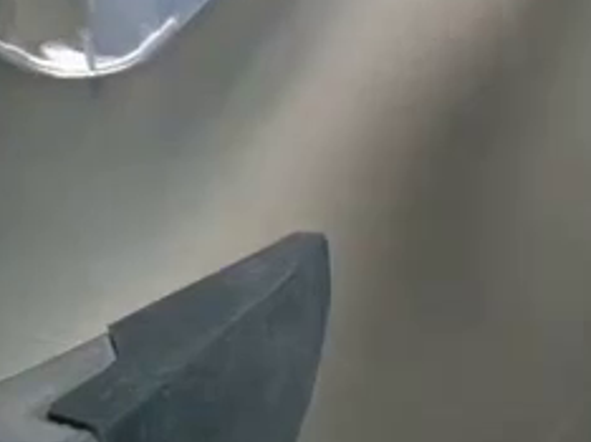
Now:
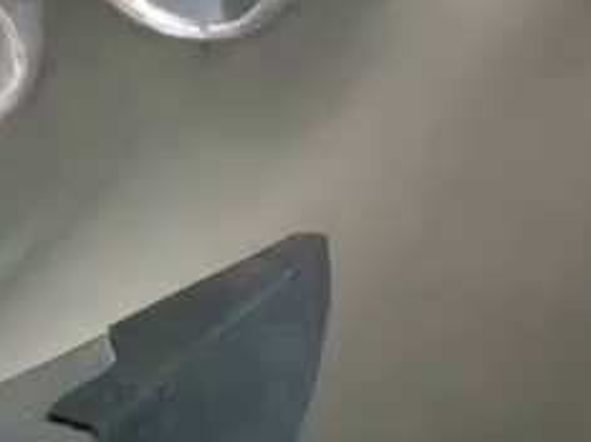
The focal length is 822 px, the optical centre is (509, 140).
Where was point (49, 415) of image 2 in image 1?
on the gripper
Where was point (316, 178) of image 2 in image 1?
[224, 203]
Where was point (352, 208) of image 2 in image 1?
[262, 229]
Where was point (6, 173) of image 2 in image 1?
out of view
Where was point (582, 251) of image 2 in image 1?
[503, 246]
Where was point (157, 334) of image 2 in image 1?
on the gripper
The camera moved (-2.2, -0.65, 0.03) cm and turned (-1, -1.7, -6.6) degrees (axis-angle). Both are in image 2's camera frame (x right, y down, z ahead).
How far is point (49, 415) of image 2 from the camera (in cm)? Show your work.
In image 1: it moves with the camera, so can't triangulate
Depth by eye ≈ 6.0 cm
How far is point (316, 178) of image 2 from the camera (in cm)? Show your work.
In image 1: (224, 203)
Lens distortion: small
Corrected for the turn = (224, 203) rotated by (1, 1.7, 6.6) degrees = (247, 157)
Parallax in x = 247 − 316 = -69 px
Pixels from centre = 247 − 509 = -262 px
Depth = (focal length × move right − pixels from centre × move ahead) ÷ parallax = (822 × (-2.2) − (-262) × 0.03) ÷ (-69) = (-1808.4 − (-7.86)) ÷ (-69) = -1800.54 ÷ (-69) = 26.1 cm
